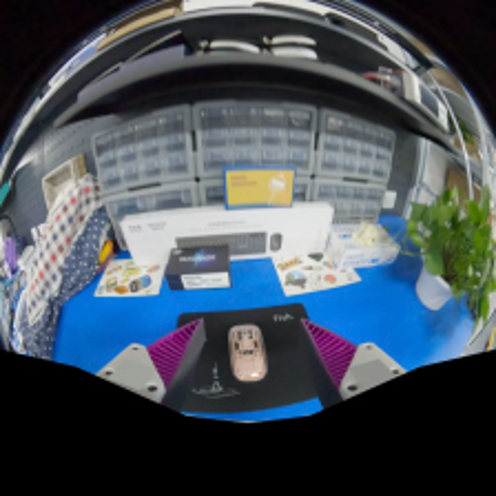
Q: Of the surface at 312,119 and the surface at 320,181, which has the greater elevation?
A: surface at 312,119
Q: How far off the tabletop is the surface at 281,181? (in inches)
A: 8
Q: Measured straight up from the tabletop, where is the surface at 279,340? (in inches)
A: 0
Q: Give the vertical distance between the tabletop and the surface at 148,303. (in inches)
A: 0
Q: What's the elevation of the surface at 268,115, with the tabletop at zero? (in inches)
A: 14
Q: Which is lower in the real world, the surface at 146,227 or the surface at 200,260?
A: surface at 200,260
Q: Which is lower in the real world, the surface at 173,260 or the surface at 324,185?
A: surface at 173,260
